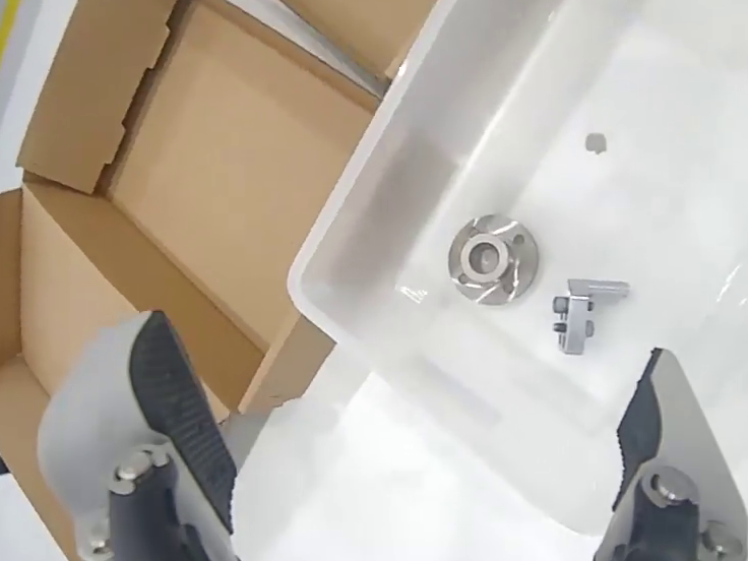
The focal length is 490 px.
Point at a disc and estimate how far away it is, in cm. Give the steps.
Pixel: (494, 260)
Edge pixels: (473, 301), (514, 219)
Size in the image = sqrt((514 - 473)^2 + (301 - 219)^2) = 92 px
Real size ≈ 5.4 cm
Distance from the camera = focal length * real size / size in the image = 490 * 5.4 / 92 = 28.8 cm
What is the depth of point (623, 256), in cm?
26.9
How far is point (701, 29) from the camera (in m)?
0.243
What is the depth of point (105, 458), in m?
0.087
